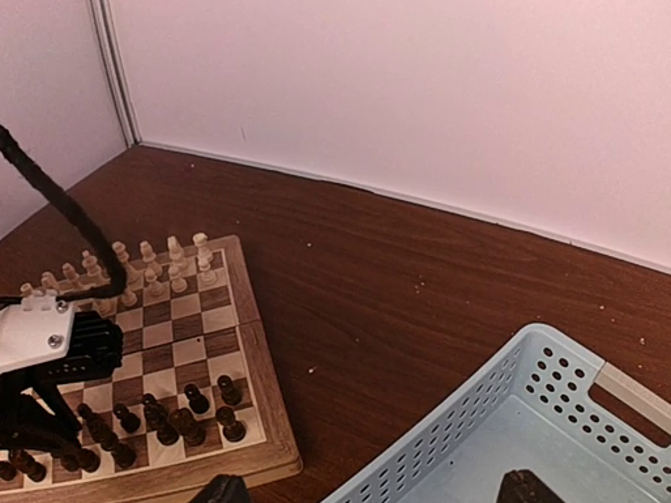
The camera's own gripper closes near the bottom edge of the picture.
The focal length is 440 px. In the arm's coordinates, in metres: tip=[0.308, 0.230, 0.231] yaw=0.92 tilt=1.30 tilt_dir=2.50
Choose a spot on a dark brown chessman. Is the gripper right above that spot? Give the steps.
Dark brown chessman: pixel (231, 395)
Spot straight below the gripper: below the picture
Offset right in the picture: about -0.114 m
Offset up in the picture: about 0.150 m
Picture right, in the arm's axes = (cos(yaw), sin(yaw)) = (cos(0.92), sin(0.92)) = (0.606, 0.796)
Picture up, in the arm's axes = (-sin(yaw), cos(yaw)) = (-0.796, 0.606)
Move = offset right * picture right + offset up * picture up = -0.114 * (0.606, 0.796) + 0.150 * (-0.796, 0.606) = (-0.188, 0.000) m
Goal = tip + move = (0.308, 0.230) + (-0.188, 0.000) = (0.120, 0.230) m
Distance to move = sqrt((-0.188)^2 + 0.000^2) = 0.188 m
Lined up (within 0.02 m)? 0.188 >= 0.02, so no
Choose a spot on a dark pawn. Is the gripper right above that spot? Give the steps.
Dark pawn: pixel (234, 429)
Spot straight below the gripper: below the picture
Offset right in the picture: about -0.107 m
Offset up in the picture: about 0.119 m
Picture right, in the arm's axes = (cos(yaw), sin(yaw)) = (cos(0.92), sin(0.92)) = (0.606, 0.796)
Picture up, in the arm's axes = (-sin(yaw), cos(yaw)) = (-0.796, 0.606)
Move = offset right * picture right + offset up * picture up = -0.107 * (0.606, 0.796) + 0.119 * (-0.796, 0.606) = (-0.160, -0.013) m
Goal = tip + move = (0.308, 0.230) + (-0.160, -0.013) = (0.148, 0.217) m
Distance to move = sqrt((-0.160)^2 + (-0.013)^2) = 0.161 m
Lined up (within 0.02 m)? 0.161 >= 0.02, so no
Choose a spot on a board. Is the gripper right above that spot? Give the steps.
Board: pixel (201, 333)
Spot straight below the gripper: below the picture
Offset right in the picture: about -0.160 m
Offset up in the picture: about 0.220 m
Picture right, in the arm's axes = (cos(yaw), sin(yaw)) = (cos(0.92), sin(0.92)) = (0.606, 0.796)
Picture up, in the arm's axes = (-sin(yaw), cos(yaw)) = (-0.796, 0.606)
Move = offset right * picture right + offset up * picture up = -0.160 * (0.606, 0.796) + 0.220 * (-0.796, 0.606) = (-0.272, 0.006) m
Goal = tip + move = (0.308, 0.230) + (-0.272, 0.006) = (0.036, 0.236) m
Distance to move = sqrt((-0.272)^2 + 0.006^2) = 0.272 m
Lined up (within 0.02 m)? 0.272 >= 0.02, so no
